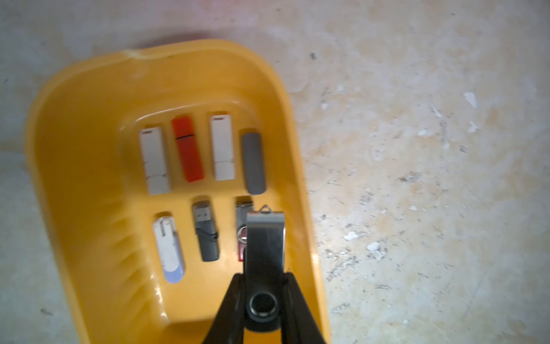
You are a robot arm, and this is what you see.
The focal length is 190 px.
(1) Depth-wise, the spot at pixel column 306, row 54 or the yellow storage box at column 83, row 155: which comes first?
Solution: the yellow storage box at column 83, row 155
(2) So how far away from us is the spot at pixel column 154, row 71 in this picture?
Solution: about 0.129 metres
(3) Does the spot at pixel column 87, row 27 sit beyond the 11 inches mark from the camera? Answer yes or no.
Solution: no
